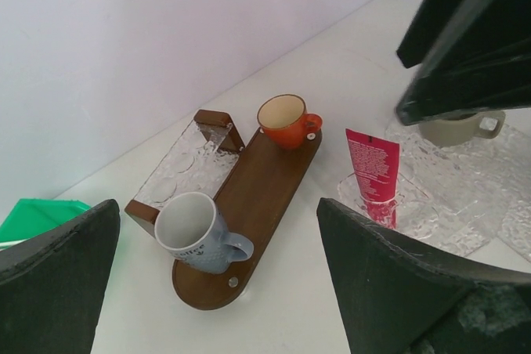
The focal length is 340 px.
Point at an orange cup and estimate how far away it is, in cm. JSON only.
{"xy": [288, 124], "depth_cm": 44.1}
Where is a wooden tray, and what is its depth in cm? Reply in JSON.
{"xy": [256, 193], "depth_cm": 44.7}
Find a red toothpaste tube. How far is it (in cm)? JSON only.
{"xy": [373, 152], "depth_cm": 27.8}
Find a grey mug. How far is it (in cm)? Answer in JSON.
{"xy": [448, 132], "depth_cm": 37.7}
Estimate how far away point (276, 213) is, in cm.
41.6
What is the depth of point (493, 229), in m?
0.333
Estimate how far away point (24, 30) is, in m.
0.473
